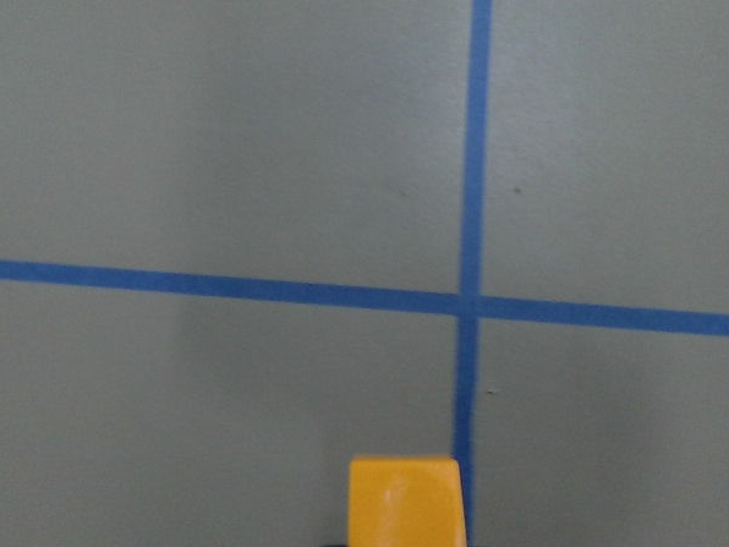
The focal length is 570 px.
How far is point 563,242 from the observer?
0.845ft

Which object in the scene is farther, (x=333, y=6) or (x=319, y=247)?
(x=333, y=6)

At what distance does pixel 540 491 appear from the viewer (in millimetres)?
238

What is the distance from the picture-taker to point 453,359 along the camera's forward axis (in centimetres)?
25.0

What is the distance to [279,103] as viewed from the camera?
0.907 ft

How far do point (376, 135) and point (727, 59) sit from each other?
6.76 inches

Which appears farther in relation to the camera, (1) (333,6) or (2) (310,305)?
(1) (333,6)

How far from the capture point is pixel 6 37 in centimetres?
29.3

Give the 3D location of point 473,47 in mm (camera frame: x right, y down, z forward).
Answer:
(54, -111, 278)

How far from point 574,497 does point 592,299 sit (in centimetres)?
8.5

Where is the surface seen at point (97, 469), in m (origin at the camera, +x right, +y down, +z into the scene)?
(-0.120, 0.088, 0.253)

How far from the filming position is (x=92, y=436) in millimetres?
256

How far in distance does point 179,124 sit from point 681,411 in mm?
267

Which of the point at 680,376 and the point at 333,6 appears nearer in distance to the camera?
the point at 680,376

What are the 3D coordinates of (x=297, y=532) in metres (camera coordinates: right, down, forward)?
(-0.028, 0.110, 0.239)

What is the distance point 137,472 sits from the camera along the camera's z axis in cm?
25.1

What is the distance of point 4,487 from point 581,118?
1.038 feet

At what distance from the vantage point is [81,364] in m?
0.263

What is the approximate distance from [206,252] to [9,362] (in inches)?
4.21

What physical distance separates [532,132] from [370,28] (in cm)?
9.6

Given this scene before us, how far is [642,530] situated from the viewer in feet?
0.762
